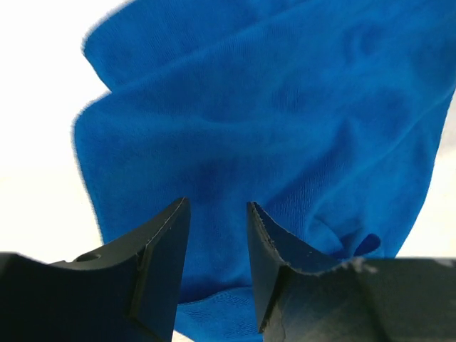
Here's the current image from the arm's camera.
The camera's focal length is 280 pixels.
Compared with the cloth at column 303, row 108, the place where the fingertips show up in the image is lower.
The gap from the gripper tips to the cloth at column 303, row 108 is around 10.3 centimetres.
